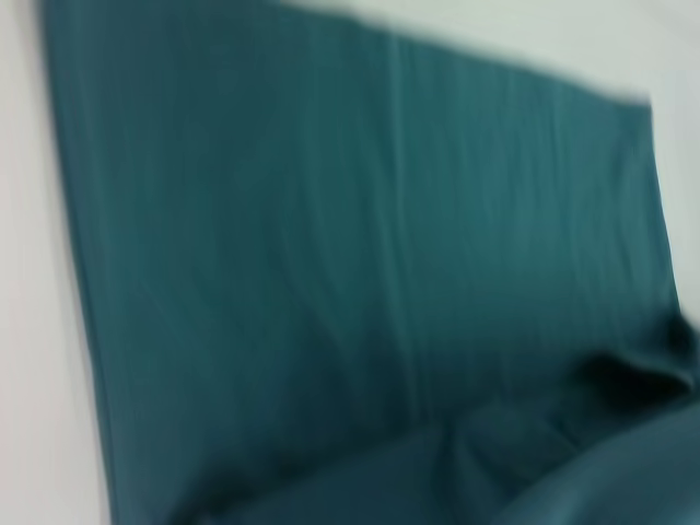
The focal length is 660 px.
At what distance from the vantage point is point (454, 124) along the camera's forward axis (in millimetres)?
408

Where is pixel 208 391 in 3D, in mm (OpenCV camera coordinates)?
(-54, 50, 270)

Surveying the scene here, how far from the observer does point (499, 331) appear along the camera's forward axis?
0.407 m

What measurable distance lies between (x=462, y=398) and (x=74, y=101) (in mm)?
248

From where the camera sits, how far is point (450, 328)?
37.5 centimetres

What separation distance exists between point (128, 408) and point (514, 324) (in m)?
0.254

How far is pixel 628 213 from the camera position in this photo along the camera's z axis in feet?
1.810

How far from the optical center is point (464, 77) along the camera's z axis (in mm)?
422

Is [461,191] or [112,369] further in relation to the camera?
[461,191]

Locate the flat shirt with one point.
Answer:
(362,251)

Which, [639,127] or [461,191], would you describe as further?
[639,127]

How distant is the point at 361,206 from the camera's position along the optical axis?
1.123 ft

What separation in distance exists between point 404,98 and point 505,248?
11.7 centimetres

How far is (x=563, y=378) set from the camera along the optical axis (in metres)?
0.446

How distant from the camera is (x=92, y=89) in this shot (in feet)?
0.836

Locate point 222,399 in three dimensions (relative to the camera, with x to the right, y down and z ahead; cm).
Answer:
(-4.9, 5.4, 27.4)

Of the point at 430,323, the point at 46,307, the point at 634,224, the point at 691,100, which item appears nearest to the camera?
the point at 46,307

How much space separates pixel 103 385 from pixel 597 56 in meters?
0.492
